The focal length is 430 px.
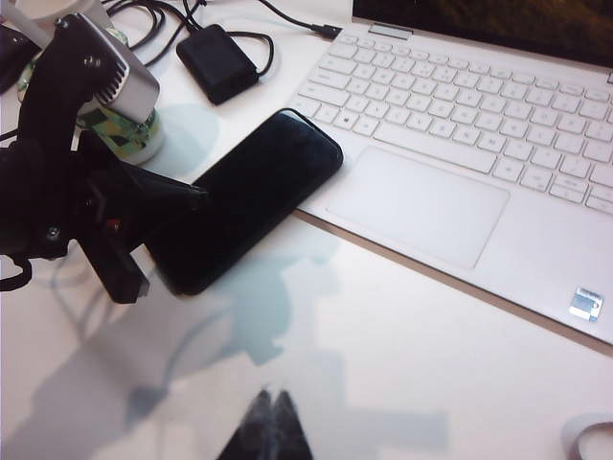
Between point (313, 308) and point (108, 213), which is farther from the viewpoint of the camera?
point (313, 308)

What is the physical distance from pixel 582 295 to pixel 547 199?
0.226 ft

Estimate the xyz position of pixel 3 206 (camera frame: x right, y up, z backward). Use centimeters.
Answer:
(-15.0, 1.1, -21.3)

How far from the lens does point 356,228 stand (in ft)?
1.046

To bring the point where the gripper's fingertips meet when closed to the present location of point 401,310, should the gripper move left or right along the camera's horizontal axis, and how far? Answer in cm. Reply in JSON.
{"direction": "right", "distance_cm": 6.8}

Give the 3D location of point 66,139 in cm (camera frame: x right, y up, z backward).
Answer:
(-12.2, 4.4, -21.8)

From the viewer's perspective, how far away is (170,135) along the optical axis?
416 millimetres

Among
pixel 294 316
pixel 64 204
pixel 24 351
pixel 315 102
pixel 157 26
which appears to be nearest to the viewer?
pixel 64 204

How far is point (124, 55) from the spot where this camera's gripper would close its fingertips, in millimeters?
179

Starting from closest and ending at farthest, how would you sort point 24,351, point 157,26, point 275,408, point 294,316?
point 275,408, point 294,316, point 24,351, point 157,26

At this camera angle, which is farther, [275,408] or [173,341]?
[173,341]

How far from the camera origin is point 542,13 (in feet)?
1.128

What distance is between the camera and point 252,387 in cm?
28.1

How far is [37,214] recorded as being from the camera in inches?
8.83

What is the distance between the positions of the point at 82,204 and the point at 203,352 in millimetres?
127

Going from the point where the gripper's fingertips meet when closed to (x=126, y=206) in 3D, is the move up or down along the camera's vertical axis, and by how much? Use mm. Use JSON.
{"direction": "up", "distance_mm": 49}

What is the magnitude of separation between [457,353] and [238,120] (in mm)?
276

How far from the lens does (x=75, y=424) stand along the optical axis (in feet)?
0.962

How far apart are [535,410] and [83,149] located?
0.966 ft

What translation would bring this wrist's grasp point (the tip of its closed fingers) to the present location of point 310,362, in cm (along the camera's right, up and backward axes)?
(0.8, -5.0, -18.6)

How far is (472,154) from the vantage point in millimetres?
327

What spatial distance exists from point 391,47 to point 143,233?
27.8 cm

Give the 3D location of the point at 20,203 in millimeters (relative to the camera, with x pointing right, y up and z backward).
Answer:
(-145, 12, -218)

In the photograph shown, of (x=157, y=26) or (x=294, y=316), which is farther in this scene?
(x=157, y=26)

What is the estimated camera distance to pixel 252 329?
301mm

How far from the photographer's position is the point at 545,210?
0.294 meters

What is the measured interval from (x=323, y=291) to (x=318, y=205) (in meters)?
0.070
